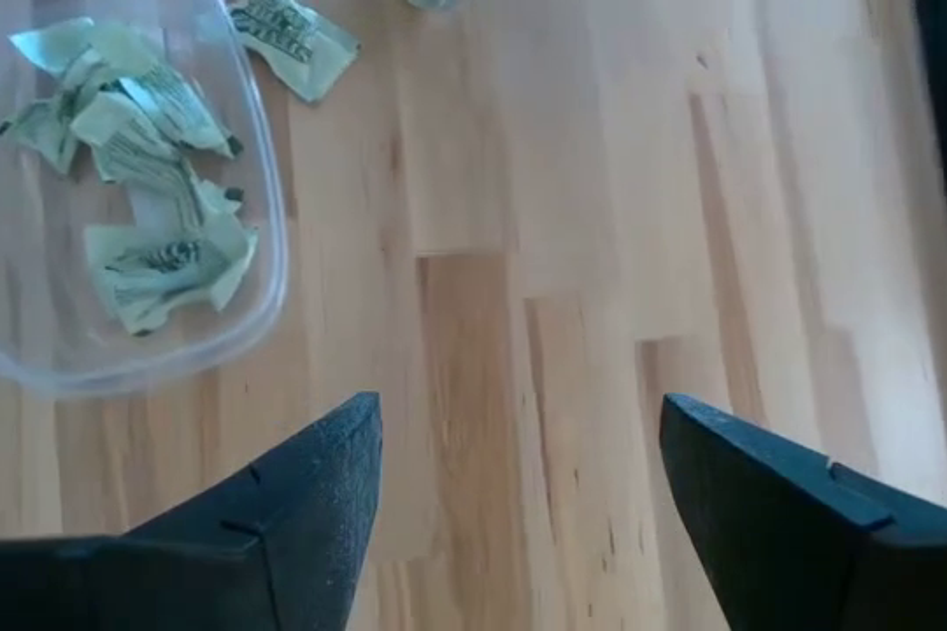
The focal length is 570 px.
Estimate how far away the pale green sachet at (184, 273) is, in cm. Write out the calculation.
Physical size ~ 5.7 cm
Edges: (95, 282), (246, 268)
Apparent size = sqrt((246 - 95)**2 + (282 - 268)**2) = 152 px
Distance from the camera = focal length * physical size / apparent size = 570 * 5.7 / 152 = 21.4 cm
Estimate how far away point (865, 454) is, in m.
0.265
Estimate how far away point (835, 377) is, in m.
0.265
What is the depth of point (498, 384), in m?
0.231
